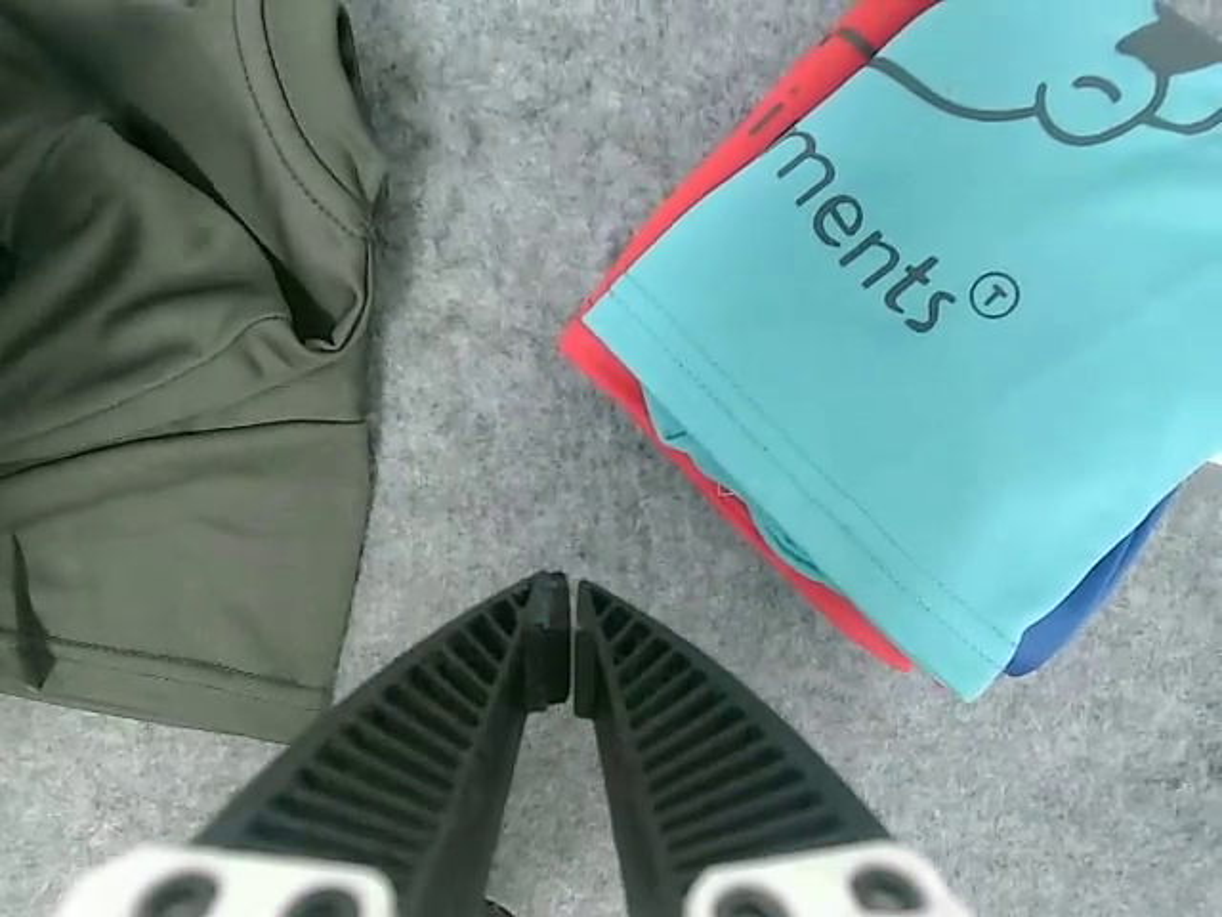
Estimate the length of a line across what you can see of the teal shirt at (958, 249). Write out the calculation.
Physical size ≈ 12.7 cm
Edges: (816, 110), (1189, 474)
Size in the image = √((1189 − 816)² + (474 − 110)²) = 521 px
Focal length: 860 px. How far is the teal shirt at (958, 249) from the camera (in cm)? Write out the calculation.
Depth = focal length × physical size / size in the image = 860 × 12.7 / 521 = 21.0 cm
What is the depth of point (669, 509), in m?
0.274
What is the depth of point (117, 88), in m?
0.235
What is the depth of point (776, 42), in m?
0.267
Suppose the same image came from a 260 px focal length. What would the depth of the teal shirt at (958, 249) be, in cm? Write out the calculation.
Depth = focal length × physical size / size in the image = 260 × 12.7 / 521 = 6.3 cm
